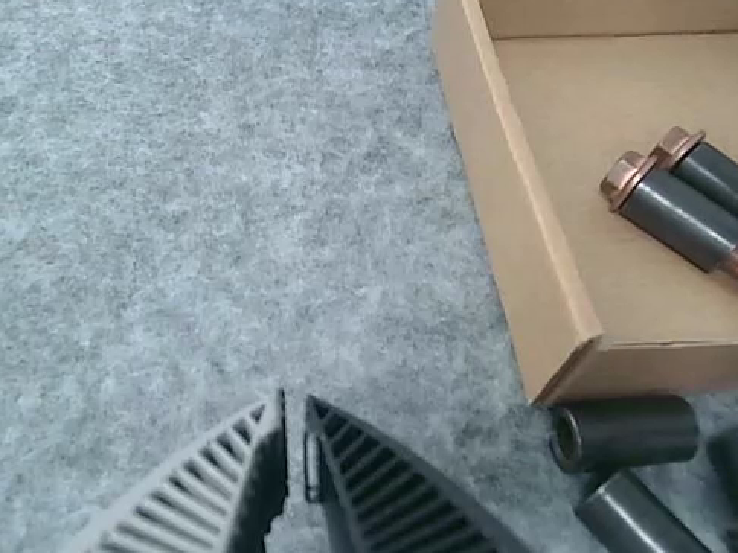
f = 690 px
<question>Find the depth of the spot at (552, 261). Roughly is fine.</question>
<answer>17 centimetres.</answer>
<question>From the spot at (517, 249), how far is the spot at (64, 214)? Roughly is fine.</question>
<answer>14 centimetres.</answer>
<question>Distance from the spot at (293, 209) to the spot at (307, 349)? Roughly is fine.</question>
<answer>5 centimetres.</answer>
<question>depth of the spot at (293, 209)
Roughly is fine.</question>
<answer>23 centimetres.</answer>
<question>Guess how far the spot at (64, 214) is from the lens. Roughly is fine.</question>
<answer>22 centimetres.</answer>
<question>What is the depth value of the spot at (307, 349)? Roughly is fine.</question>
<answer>20 centimetres.</answer>
